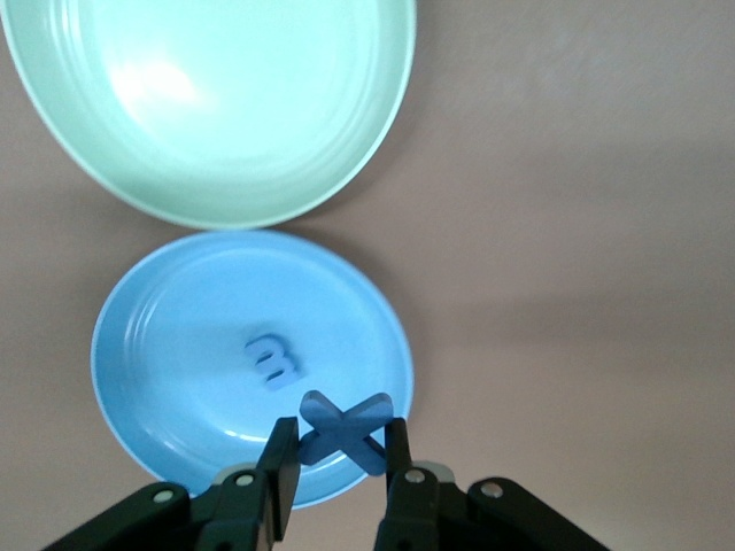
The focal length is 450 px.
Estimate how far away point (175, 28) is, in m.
0.239
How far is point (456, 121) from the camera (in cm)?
25.9
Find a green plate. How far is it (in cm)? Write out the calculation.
Position in the image: (221, 114)
Opposite edges: (40, 114), (395, 114)
Span in pixels = 395 - 40 = 355 px
Physical span ≈ 18.7 cm
Depth = focal length * physical span / span in pixels = 450 * 18.7 / 355 = 23.7 cm
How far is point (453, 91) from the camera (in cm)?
25.4
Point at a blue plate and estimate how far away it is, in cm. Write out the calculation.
Position in the image: (227, 324)
Opposite edges: (98, 400), (381, 295)
Span in pixels = sqrt((381 - 98)^2 + (400 - 295)^2) = 302 px
Physical span ≈ 19.6 cm
Depth = focal length * physical span / span in pixels = 450 * 19.6 / 302 = 29.2 cm
